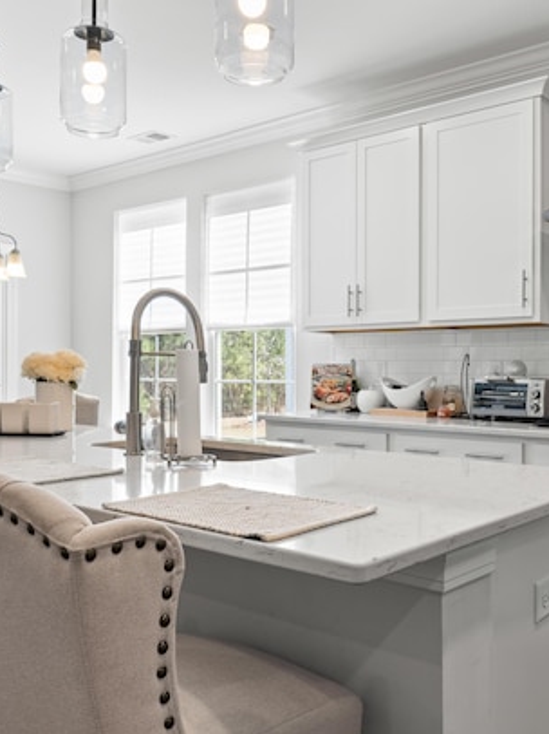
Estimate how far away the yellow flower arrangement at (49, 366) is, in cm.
300.8
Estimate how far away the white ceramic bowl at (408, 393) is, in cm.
428.9
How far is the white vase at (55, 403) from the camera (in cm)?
303.3
